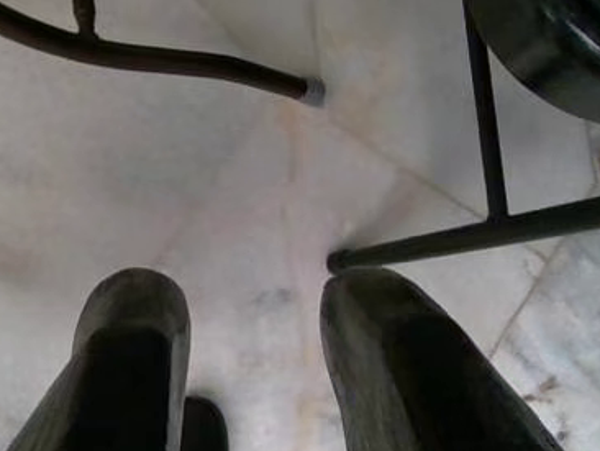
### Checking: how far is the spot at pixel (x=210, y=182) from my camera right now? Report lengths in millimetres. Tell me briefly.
661 mm.

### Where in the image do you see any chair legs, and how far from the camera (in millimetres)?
(x=177, y=58), 567 mm

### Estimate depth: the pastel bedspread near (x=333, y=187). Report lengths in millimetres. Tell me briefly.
I don't see a pastel bedspread.

